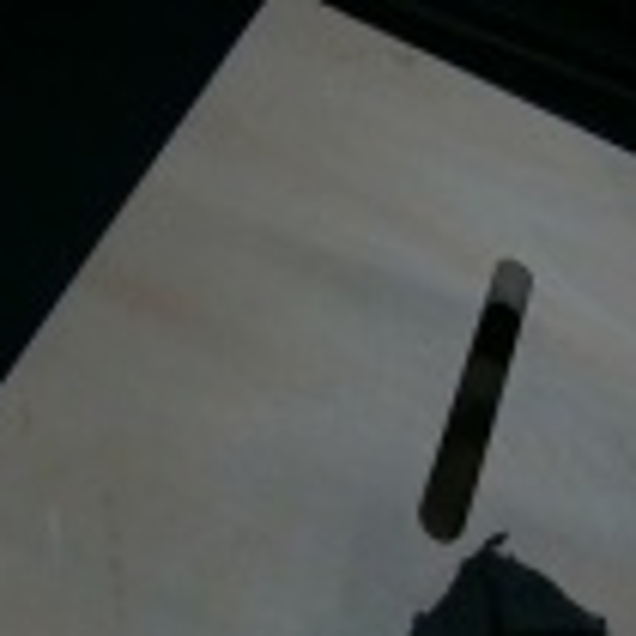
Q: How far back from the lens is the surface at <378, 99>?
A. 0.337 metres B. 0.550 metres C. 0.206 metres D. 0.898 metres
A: C
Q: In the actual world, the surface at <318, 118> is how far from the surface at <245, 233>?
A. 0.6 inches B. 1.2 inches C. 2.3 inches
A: B
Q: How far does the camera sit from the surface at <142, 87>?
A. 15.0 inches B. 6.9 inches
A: A
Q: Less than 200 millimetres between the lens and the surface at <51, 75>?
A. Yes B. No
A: B
